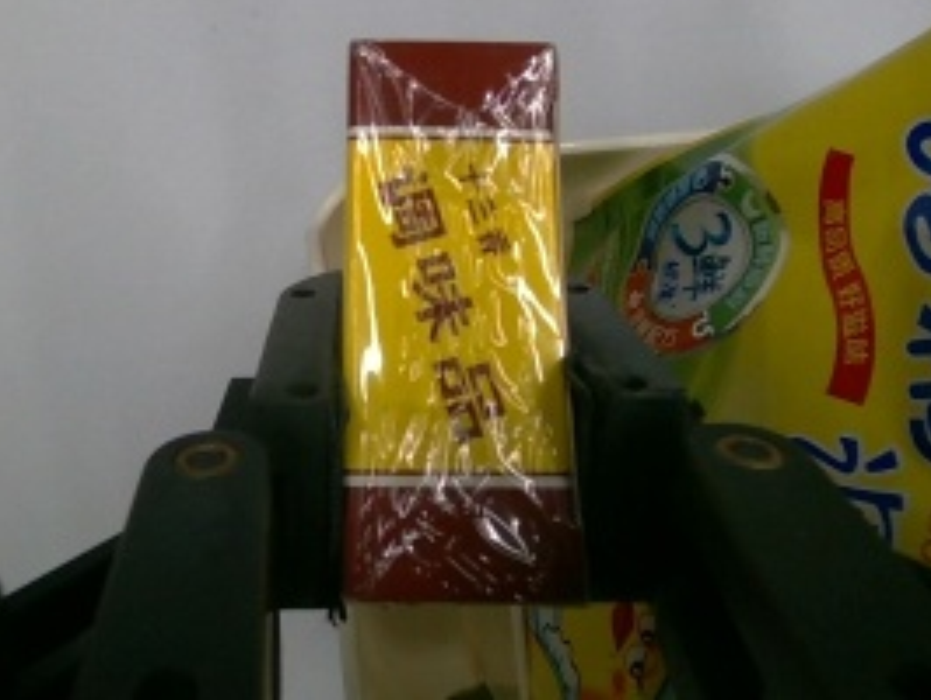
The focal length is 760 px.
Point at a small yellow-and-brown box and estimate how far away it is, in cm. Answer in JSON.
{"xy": [453, 316], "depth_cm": 8.7}
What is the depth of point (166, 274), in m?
0.217
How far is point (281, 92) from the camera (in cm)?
22.6
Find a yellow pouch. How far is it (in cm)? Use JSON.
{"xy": [922, 334], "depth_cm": 8.5}
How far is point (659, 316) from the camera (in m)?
0.139
